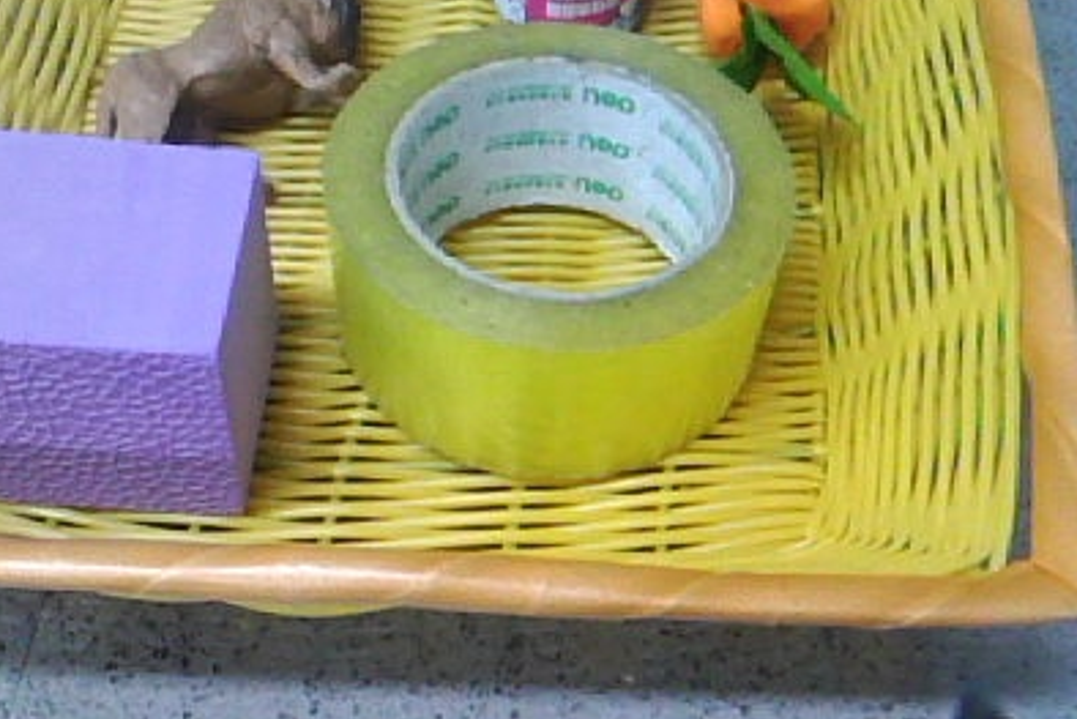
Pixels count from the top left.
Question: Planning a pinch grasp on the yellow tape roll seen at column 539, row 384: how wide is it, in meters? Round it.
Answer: 0.10 m

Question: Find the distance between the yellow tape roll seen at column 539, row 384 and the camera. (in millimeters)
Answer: 291 mm

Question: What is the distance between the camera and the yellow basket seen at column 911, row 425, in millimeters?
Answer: 307 mm

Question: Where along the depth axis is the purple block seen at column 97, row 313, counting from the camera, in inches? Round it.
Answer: 11 in

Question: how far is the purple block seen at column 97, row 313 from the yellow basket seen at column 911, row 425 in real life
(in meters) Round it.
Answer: 0.18 m

